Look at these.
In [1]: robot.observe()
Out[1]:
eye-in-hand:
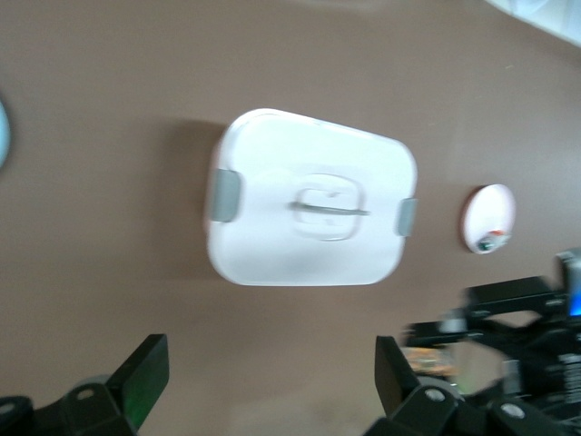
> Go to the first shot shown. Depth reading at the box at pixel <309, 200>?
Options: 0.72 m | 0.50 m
0.50 m
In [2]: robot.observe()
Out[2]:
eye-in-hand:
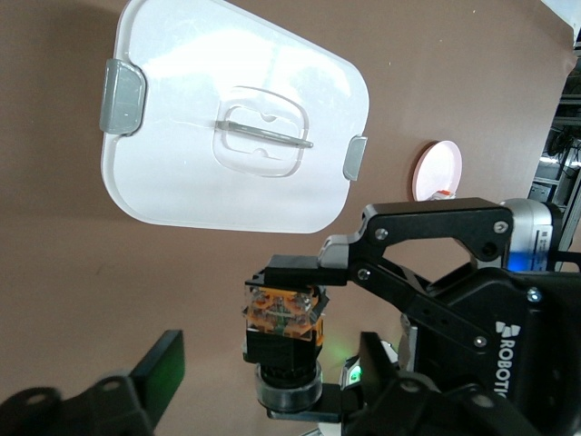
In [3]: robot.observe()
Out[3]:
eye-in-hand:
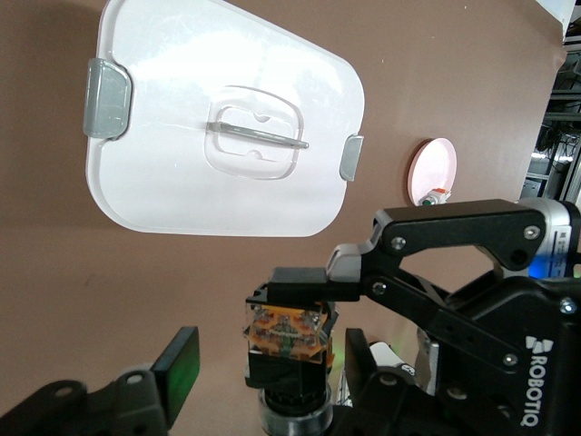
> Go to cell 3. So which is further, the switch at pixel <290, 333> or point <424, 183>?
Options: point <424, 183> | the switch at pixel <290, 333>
point <424, 183>
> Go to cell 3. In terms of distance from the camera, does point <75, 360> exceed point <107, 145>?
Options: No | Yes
Yes
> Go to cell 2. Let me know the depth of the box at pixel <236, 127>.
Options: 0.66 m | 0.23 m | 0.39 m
0.39 m
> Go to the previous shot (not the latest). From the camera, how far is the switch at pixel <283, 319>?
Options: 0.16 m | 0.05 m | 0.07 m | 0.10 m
0.16 m
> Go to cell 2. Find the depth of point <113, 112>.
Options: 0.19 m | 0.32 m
0.32 m
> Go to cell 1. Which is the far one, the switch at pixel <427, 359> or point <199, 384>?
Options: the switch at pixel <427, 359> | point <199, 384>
point <199, 384>
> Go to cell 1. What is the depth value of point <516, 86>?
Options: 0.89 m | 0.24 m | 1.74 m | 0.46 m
0.89 m
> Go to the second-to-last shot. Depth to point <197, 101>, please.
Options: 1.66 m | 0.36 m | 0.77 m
0.36 m
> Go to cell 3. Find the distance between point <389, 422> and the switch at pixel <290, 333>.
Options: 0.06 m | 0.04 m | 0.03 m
0.06 m
